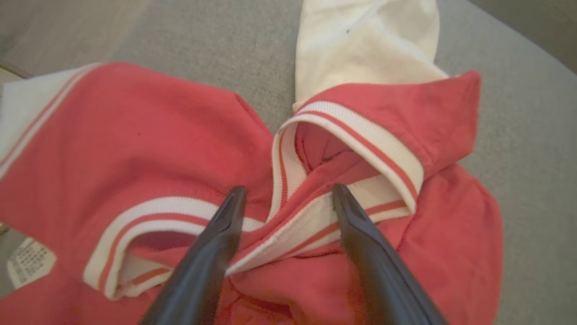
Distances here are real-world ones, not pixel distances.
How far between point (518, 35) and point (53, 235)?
12.03 inches

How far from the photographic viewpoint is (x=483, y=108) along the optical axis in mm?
135

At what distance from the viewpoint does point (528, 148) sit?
0.445 feet

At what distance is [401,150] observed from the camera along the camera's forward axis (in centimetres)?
9.0

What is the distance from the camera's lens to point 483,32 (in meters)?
0.147

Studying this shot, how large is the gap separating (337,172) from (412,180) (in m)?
0.030

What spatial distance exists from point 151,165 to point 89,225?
34 millimetres

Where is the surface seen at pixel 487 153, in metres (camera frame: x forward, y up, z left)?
(0.130, 0.011, -0.119)

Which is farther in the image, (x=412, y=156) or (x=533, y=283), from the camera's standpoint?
(x=533, y=283)

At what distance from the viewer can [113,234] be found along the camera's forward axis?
0.084 metres

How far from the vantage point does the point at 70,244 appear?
84mm

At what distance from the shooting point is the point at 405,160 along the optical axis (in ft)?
0.294

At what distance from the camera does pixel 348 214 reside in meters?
0.081

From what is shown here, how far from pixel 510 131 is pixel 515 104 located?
0.072 feet

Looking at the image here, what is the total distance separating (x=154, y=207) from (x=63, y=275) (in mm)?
50

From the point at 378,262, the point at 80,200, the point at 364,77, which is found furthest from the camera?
the point at 364,77

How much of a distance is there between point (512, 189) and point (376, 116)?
0.363 ft

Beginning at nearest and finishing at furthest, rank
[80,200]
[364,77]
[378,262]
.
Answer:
[378,262] < [80,200] < [364,77]

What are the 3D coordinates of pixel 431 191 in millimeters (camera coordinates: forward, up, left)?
(105, -9, -68)

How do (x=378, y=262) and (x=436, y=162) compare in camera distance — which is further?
(x=436, y=162)

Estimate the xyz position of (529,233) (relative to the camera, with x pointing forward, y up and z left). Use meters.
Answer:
(0.126, -0.037, -0.145)

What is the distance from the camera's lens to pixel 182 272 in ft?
0.203

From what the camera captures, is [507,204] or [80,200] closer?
[80,200]
